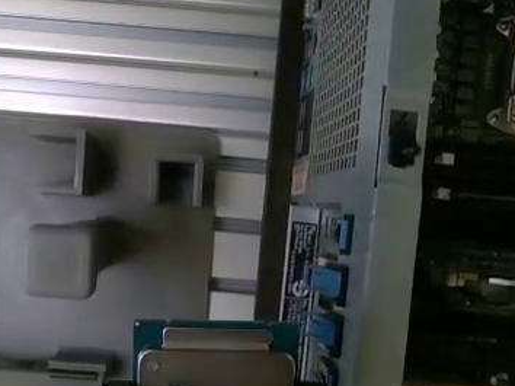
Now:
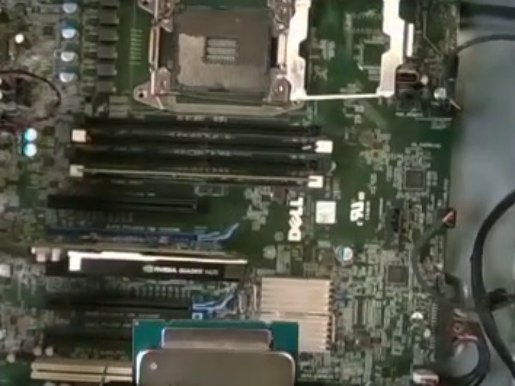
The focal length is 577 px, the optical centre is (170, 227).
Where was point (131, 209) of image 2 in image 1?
[484, 233]
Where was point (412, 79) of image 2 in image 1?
out of view
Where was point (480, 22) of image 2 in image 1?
out of view
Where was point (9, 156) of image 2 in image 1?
hidden
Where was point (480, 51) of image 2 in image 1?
out of view
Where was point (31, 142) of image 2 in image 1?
hidden
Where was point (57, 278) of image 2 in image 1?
hidden
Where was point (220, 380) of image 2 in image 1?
moved
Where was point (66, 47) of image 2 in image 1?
hidden
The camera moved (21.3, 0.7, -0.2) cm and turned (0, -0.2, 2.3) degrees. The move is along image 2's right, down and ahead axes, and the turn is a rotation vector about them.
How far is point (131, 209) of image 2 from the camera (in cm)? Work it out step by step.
In image 1: (484, 233)
Lens distortion: small
Without the rotation = (484, 233) rotated by (0, 0.2, -2.3) degrees = (487, 220)
Disparity in x = 487 - 131 = 356 px
Pixels from centre = 487 - 170 = 317 px
Depth = (focal length × move right - pixels from centre × move ahead) / disparity = (577 × 21.3 - 317 × (-0.2)) / 356 = (12290.1 - (-63.4)) / 356 = 12353.5 / 356 = 34.7 cm
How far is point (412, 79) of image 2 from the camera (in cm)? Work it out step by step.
In image 1: out of view, so can't triangulate
Depth ≈ 33.8 cm
